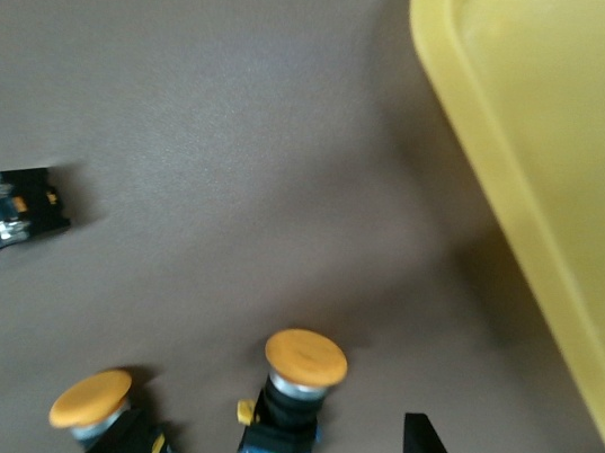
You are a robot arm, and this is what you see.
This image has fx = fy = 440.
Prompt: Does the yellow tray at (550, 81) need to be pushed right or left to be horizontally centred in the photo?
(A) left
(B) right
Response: A

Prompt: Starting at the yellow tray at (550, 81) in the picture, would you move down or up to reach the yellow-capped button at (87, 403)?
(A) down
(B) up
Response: A

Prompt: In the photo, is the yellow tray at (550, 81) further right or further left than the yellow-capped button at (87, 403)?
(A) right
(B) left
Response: A

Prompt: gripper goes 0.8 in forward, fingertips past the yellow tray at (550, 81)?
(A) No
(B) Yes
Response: A

